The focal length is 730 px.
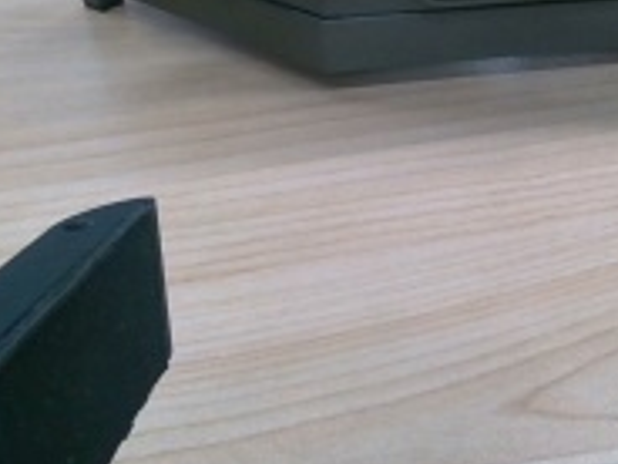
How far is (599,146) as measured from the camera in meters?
0.20

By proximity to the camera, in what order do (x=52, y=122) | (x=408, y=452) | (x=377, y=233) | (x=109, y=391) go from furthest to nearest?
(x=52, y=122), (x=377, y=233), (x=408, y=452), (x=109, y=391)

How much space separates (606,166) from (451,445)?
9.8 cm

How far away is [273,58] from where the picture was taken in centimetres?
25.1

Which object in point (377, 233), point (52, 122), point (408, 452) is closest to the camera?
point (408, 452)

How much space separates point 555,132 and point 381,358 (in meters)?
0.10

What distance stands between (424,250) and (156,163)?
0.269 ft

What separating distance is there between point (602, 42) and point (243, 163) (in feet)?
0.40

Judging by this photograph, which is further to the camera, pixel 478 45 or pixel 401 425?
pixel 478 45

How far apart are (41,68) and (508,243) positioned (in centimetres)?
17.1

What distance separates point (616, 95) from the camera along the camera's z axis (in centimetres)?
21.8

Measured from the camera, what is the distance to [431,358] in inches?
5.91

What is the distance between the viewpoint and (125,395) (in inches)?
3.47

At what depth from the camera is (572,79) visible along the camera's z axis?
227mm

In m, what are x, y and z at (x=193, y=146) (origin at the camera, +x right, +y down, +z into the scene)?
(-0.033, -0.025, 0.215)

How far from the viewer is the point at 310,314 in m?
0.16

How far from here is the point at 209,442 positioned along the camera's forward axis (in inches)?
5.57

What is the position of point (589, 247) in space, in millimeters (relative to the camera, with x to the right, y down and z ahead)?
(68, 4, 170)

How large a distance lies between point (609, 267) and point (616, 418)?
0.04 meters

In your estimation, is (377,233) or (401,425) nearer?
(401,425)

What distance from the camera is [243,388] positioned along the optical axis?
5.89 inches

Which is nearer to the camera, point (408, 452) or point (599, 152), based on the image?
point (408, 452)

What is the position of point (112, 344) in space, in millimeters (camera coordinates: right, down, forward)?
(-21, 12, 84)
